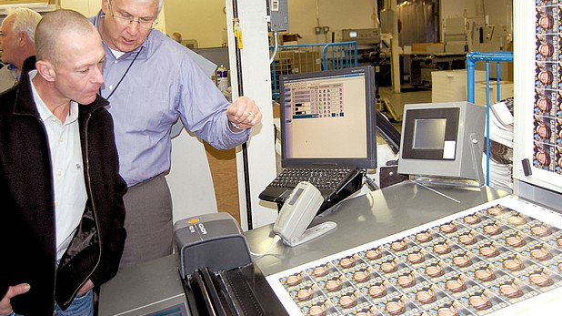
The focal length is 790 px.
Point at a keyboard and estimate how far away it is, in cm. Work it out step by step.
Pixel: (316, 177)
Edges: (260, 193), (360, 178)
Apparent size = sqrt((360 - 260)^2 + (193 - 178)^2) = 101 px
Real size: about 32.2 cm
Depth = focal length * real size / apparent size = 790 * 32.2 / 101 = 251.9 cm
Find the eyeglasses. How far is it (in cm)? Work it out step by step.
Pixel: (132, 20)
Edges: (111, 15), (155, 25)
Apparent size = sqrt((155 - 111)^2 + (25 - 15)^2) = 45 px
Real size: about 15.1 cm
Depth = focal length * real size / apparent size = 790 * 15.1 / 45 = 265.1 cm
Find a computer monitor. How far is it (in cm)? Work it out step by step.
Pixel: (328, 117)
Edges: (296, 165), (365, 66)
Apparent size = sqrt((365 - 296)^2 + (165 - 66)^2) = 121 px
Real size: about 40.7 cm
Depth = focal length * real size / apparent size = 790 * 40.7 / 121 = 265.7 cm
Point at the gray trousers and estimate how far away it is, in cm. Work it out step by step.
Pixel: (147, 222)
Edges: (141, 262), (155, 176)
Apparent size = sqrt((155 - 141)^2 + (262 - 176)^2) = 87 px
Real size: about 31.0 cm
Depth = focal length * real size / apparent size = 790 * 31.0 / 87 = 281.5 cm
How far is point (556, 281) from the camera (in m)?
1.723
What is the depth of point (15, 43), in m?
3.778
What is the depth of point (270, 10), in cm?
347.7
